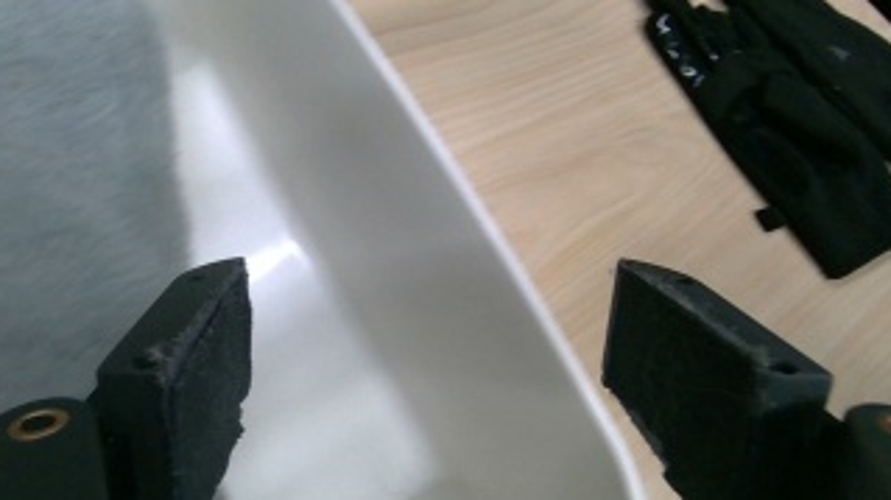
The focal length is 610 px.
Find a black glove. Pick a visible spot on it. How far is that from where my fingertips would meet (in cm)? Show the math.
Where the fingertips would meet: at (429, 303), depth: about 11.4 cm
Black glove: at (805, 157), depth: about 35.4 cm
Ahead = object depth - fingertip depth = 35.4 - 11.4 = 24.0 cm
Right of the fingertips: about 24.3 cm
Down from the fingertips: about -6.9 cm
Distance = sqrt(ahead^2 + right^2 + down^2) = sqrt(24.0^2 + 24.3^2 + (-6.9)^2) = 34.8 cm
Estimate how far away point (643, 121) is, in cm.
34.6
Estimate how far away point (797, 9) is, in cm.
41.1
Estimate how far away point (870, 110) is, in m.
0.388
